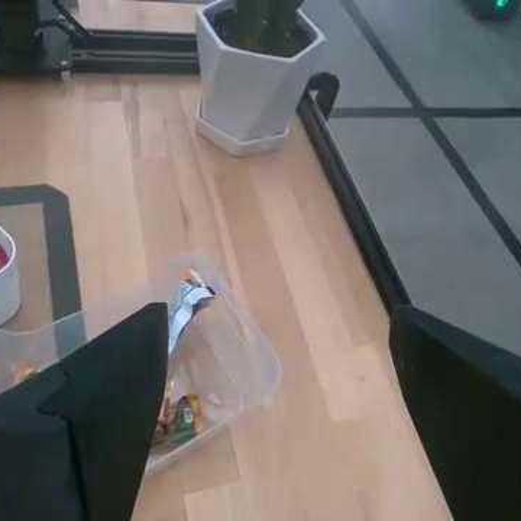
**Which is more near to the fingers, the silver bar seen at (187, 307) or the white hexagonal pot seen at (259, 58)?**
The silver bar

